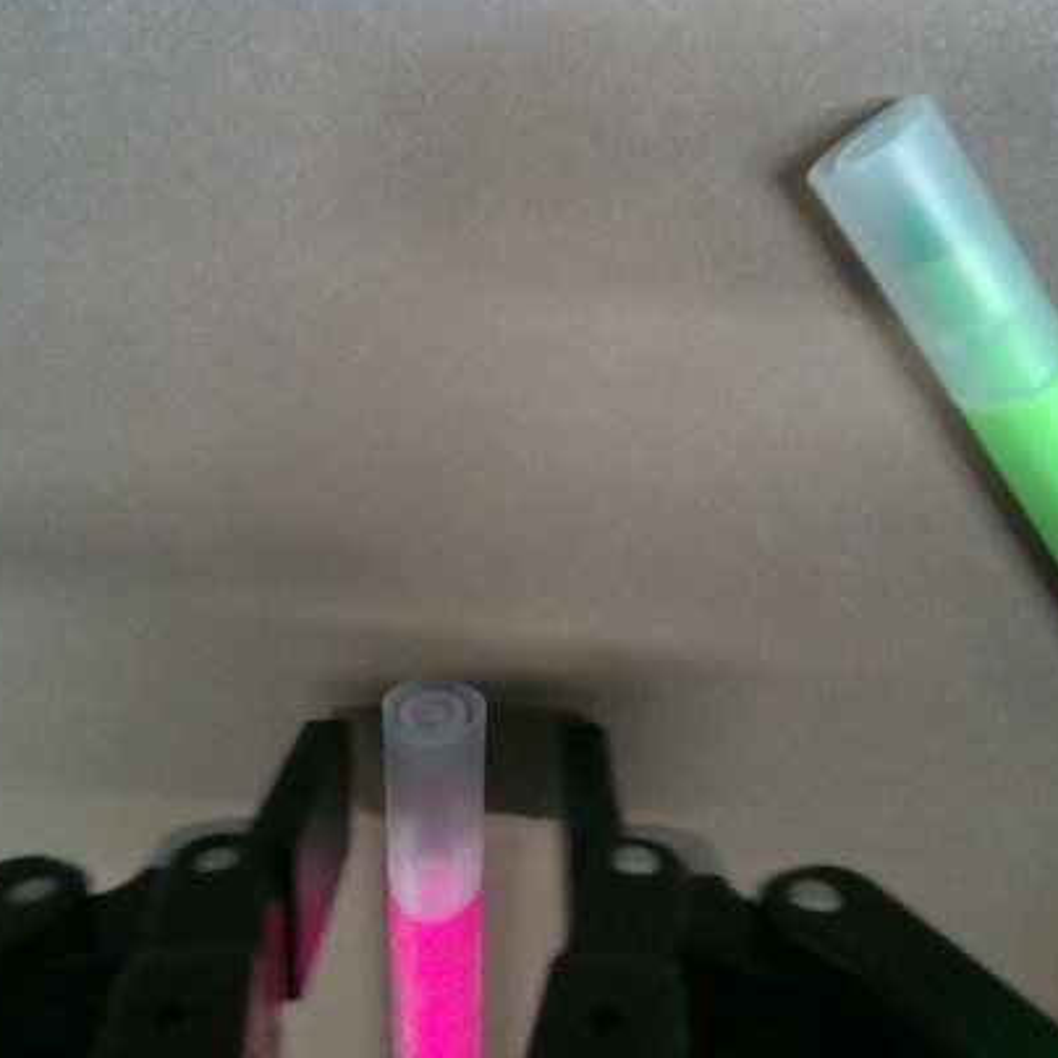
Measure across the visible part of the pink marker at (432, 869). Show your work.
Real size ≈ 1.5 cm
Edge pixels: (386, 869), (483, 869)
Apparent size = 483 - 386 = 97 px
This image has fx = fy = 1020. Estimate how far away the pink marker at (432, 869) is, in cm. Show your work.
Distance from the camera = focal length · real size / apparent size = 1020 · 1.5 / 97 = 15.8 cm
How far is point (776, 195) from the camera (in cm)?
12.3
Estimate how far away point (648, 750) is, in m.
0.157
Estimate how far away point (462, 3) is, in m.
0.117
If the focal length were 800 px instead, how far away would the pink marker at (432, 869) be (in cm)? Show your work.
Distance from the camera = focal length · real size / apparent size = 800 · 1.5 / 97 = 12.4 cm
